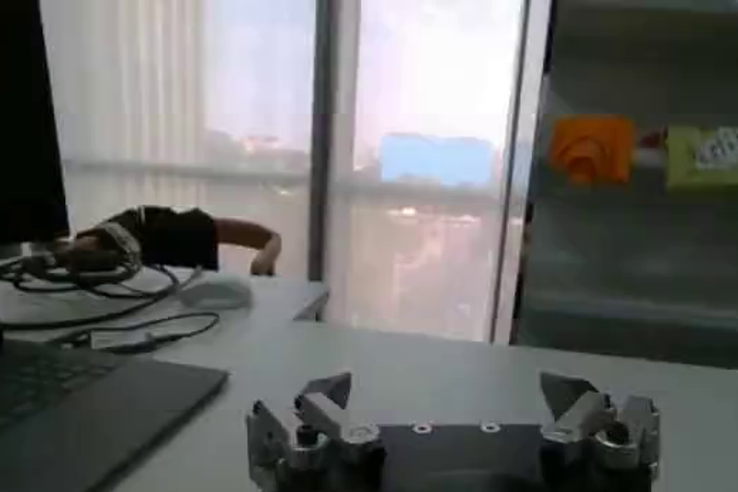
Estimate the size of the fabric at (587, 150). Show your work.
Real size ≈ 18.2 cm
Opposite edges: (549, 150), (632, 150)
Apparent size = 632 − 549 = 83 px
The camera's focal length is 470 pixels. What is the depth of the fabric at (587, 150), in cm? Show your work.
Distance from the camera = focal length × real size ÷ apparent size = 470 × 18.2 ÷ 83 = 103.1 cm
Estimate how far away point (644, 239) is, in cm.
145.0
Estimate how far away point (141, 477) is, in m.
0.32
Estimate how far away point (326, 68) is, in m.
1.70
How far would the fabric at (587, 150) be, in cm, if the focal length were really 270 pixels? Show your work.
Distance from the camera = focal length × real size ÷ apparent size = 270 × 18.2 ÷ 83 = 59.2 cm
